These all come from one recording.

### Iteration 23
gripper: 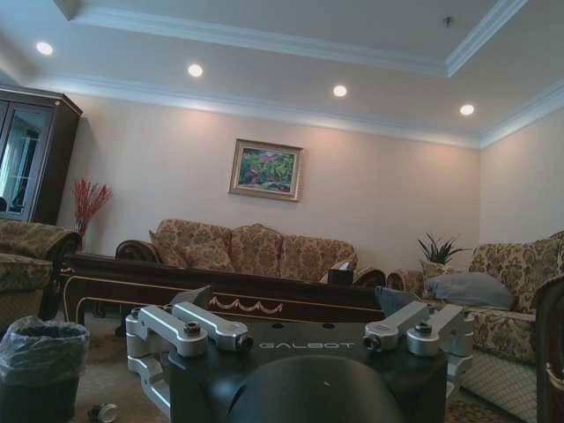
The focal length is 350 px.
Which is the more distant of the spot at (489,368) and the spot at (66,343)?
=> the spot at (489,368)
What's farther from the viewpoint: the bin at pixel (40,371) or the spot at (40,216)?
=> the spot at (40,216)
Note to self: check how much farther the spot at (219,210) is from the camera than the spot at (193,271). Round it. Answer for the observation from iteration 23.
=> 2.2 m

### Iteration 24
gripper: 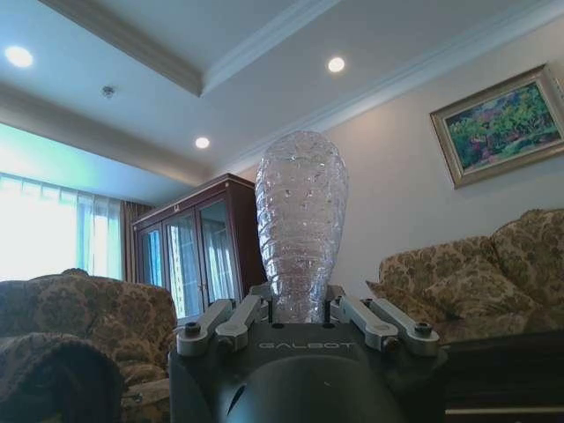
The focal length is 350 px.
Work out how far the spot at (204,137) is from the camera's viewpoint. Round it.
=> 3.5 m
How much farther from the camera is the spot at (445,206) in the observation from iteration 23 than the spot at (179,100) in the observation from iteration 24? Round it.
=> 1.2 m

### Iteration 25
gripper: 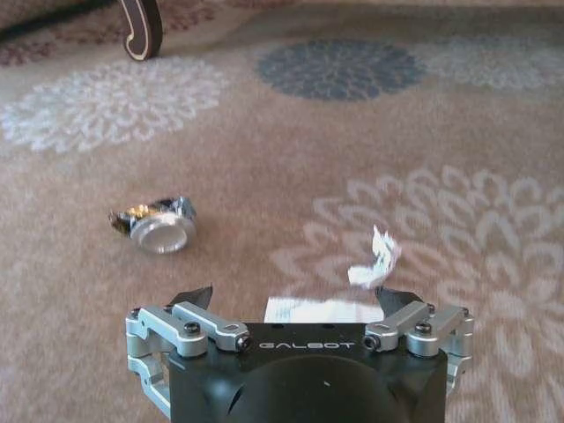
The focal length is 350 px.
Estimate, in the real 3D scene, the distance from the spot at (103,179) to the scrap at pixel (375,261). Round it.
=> 0.4 m
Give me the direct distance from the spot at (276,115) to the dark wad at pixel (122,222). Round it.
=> 0.3 m
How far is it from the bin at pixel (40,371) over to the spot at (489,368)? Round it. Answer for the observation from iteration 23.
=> 1.9 m
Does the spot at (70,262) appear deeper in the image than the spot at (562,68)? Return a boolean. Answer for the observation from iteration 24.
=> true

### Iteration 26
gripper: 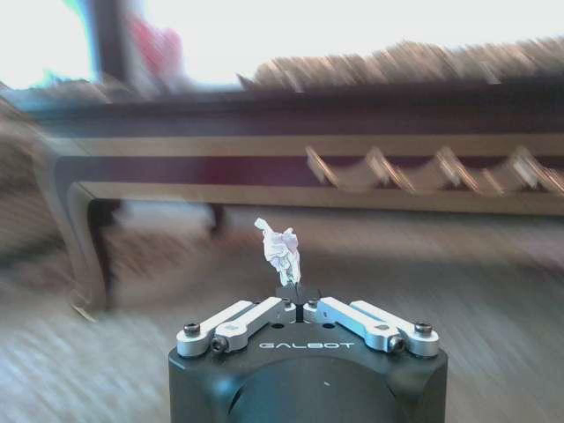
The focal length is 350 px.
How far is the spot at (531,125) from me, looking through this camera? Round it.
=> 0.5 m

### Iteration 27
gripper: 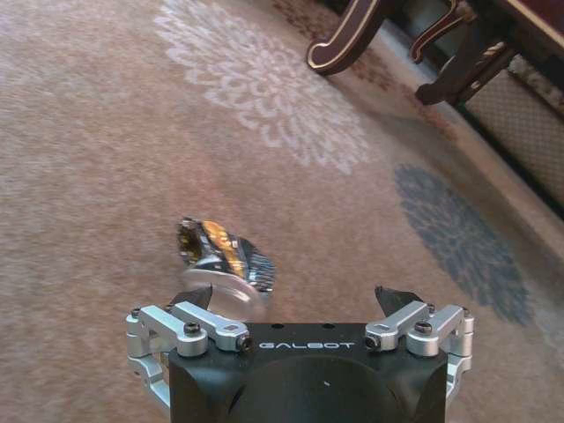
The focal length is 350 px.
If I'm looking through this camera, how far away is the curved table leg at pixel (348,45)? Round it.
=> 0.7 m
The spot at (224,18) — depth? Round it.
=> 0.7 m
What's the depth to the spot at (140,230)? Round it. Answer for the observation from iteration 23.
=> 3.7 m
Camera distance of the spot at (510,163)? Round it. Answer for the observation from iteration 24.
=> 2.4 m
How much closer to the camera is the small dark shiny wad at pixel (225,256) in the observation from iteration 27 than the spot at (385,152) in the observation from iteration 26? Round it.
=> 0.3 m
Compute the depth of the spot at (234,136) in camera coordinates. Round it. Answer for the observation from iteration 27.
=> 0.4 m
